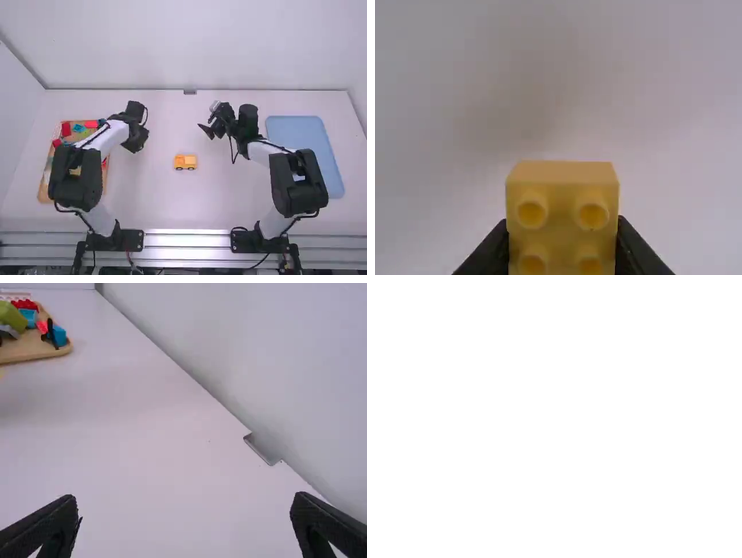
| the yellow block at column 562, row 241 depth estimate | 7.9 cm |
| pixel column 679, row 140 depth estimate | 17.2 cm |
| lens-to-pixel column 546, row 269 distance | 7.9 cm |
| pixel column 570, row 220 distance from lens | 7.8 cm |
| pixel column 724, row 38 z-depth | 15.6 cm |
| pixel column 451, row 158 z-depth | 15.3 cm |
